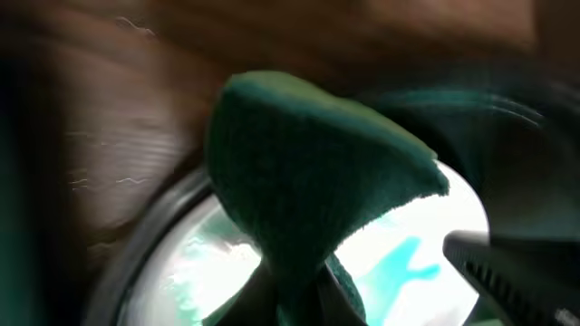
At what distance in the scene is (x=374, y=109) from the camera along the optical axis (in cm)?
14.2

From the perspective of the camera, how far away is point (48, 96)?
0.112 metres

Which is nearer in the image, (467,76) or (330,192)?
(330,192)

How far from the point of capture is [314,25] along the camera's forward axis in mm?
124

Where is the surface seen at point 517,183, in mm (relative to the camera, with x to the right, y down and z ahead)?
(142, 13, 184)

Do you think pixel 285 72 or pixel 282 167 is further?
pixel 285 72

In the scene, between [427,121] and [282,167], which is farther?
[427,121]

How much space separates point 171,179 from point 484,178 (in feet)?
0.577

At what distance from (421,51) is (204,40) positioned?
99mm

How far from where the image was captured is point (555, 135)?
176mm

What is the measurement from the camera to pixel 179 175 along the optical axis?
0.135 metres

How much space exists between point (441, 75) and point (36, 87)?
17.4 cm

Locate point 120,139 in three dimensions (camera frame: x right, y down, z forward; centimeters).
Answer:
(-7.2, -1.0, 12.3)

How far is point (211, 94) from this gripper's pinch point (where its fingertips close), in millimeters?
77

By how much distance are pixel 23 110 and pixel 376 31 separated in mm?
147

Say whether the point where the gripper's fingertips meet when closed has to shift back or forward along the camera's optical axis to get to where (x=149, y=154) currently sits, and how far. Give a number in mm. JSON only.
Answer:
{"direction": "forward", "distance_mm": 33}

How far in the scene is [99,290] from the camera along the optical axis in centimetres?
14.7

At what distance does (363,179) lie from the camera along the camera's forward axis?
0.075 meters

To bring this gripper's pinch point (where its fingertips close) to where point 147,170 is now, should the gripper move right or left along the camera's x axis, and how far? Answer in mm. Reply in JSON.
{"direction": "left", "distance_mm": 64}

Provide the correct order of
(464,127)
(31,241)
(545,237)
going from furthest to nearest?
(545,237)
(464,127)
(31,241)

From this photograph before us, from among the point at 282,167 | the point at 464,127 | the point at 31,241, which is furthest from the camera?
the point at 464,127

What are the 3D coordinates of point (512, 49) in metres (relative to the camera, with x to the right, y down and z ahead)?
(0.113, -0.059, 0.150)

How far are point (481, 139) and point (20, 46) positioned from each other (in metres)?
0.214

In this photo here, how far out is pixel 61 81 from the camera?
111 millimetres

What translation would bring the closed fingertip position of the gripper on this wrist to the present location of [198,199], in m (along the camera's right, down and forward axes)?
(-0.043, -0.017, 0.043)

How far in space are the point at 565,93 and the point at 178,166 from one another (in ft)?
0.704

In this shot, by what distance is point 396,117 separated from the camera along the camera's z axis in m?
0.147
